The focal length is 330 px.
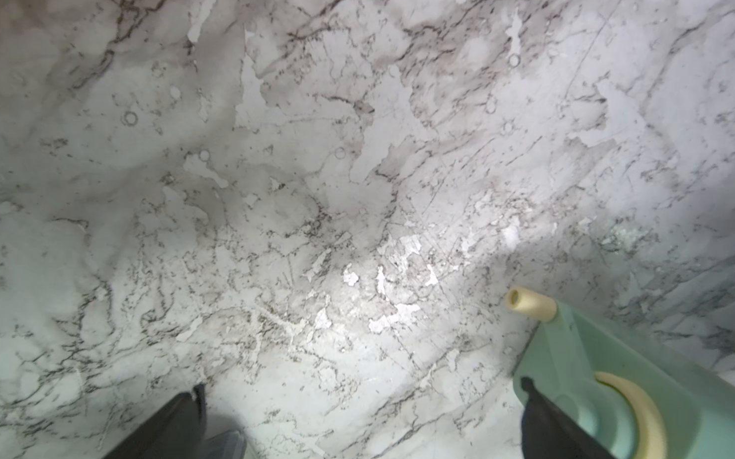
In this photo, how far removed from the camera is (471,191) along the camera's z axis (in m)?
0.16

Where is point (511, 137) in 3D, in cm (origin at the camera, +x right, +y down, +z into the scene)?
(6.5, -3.9, 15.3)

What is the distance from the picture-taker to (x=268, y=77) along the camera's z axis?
0.13 m

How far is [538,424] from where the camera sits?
0.09 metres

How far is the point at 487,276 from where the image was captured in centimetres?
17.0

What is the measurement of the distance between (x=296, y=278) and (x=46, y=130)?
4.44 inches

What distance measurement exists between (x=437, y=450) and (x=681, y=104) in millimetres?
206

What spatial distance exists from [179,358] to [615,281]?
0.736 ft

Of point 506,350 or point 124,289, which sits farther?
point 506,350

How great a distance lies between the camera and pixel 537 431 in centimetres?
8.9

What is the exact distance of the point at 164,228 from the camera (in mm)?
140

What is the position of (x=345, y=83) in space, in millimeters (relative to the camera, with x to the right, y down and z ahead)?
(-9, -57, 136)

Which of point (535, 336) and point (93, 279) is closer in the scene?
point (93, 279)

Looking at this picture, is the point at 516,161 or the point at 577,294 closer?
the point at 516,161

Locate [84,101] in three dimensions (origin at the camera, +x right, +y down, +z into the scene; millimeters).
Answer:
(-109, -46, 123)

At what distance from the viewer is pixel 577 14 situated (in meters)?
0.14

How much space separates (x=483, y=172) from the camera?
15.5 centimetres

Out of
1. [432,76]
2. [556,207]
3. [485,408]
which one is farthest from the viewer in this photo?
[485,408]

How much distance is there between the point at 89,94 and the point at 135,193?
3.8 cm

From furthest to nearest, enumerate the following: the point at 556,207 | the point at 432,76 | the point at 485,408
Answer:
1. the point at 485,408
2. the point at 556,207
3. the point at 432,76

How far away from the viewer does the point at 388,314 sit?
0.550 feet

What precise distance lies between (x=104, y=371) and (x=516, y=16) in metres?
0.24

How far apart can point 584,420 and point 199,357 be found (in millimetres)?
156
